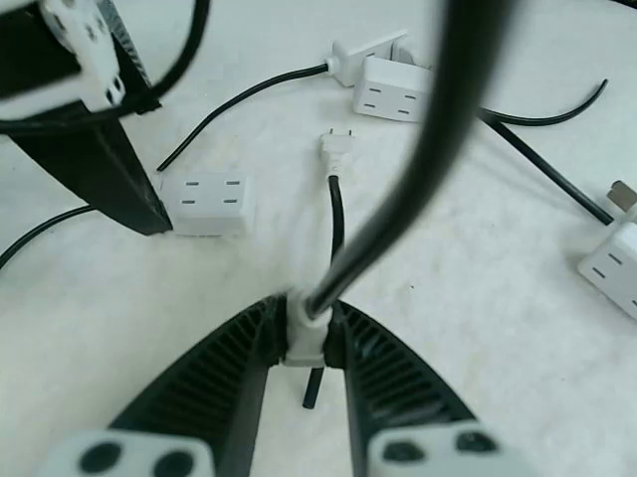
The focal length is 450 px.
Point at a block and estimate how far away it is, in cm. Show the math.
Position in the image: (204, 204)
Edges: (206, 172), (207, 235)
Size in pixels = √((207 - 206)² + (235 - 172)²) = 63 px
Physical size ≈ 3.3 cm
Distance from the camera = focal length × physical size / size in pixels = 450 × 3.3 / 63 = 23.6 cm
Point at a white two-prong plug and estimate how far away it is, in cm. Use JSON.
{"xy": [304, 343], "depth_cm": 12.7}
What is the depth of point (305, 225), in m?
0.24
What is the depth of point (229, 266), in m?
0.23
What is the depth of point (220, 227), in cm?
22.8
